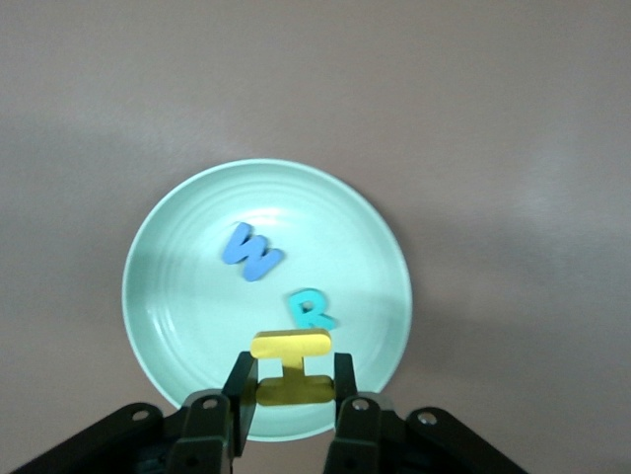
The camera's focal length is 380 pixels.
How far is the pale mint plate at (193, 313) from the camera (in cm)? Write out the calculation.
True span ≈ 19.7 cm
Opposite edges: (122, 290), (406, 267)
Span in pixels = √((406 − 122)² + (290 − 267)²) = 285 px
Depth = focal length × true span ÷ span in pixels = 380 × 19.7 ÷ 285 = 26.3 cm
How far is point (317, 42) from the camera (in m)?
0.267
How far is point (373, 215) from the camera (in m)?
0.252
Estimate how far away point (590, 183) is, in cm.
26.9
